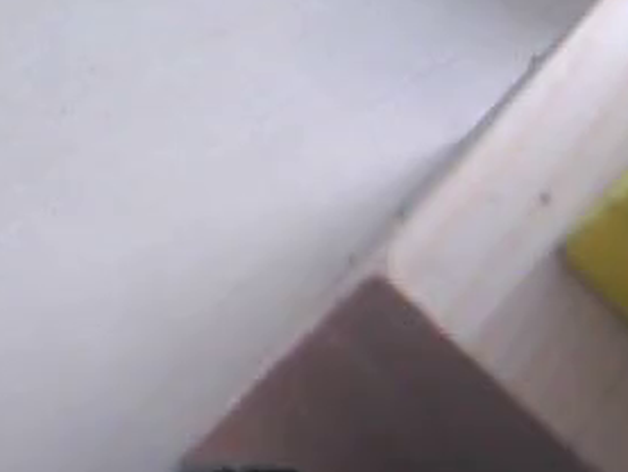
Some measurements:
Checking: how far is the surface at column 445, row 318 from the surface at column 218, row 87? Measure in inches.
4.0 in
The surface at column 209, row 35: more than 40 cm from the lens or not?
no
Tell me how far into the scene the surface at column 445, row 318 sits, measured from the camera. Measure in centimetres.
9.7 cm
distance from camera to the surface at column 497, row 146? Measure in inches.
4.1 in
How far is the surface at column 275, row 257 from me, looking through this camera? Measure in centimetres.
18.1 cm
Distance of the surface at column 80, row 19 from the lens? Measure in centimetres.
18.5 cm
